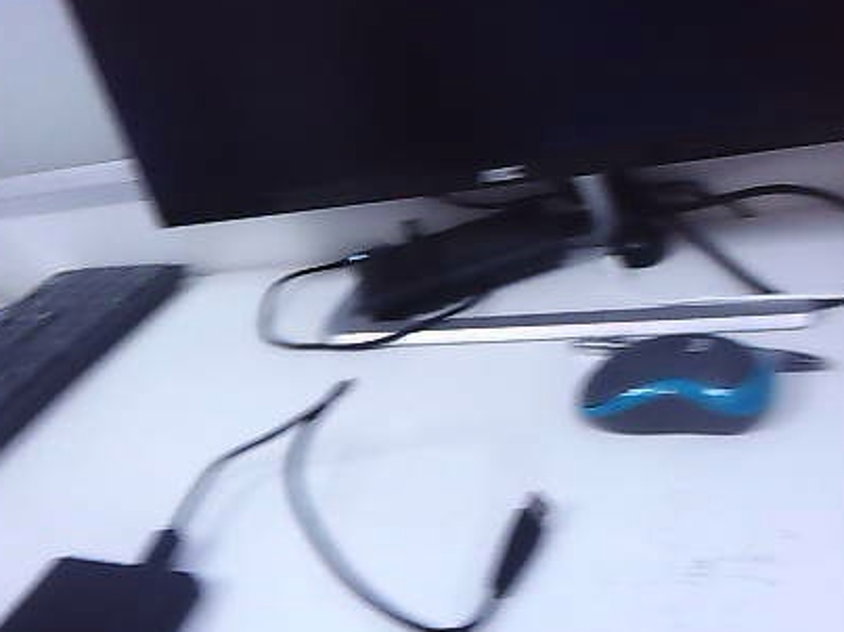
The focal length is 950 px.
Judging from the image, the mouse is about 8.9 centimeters long.
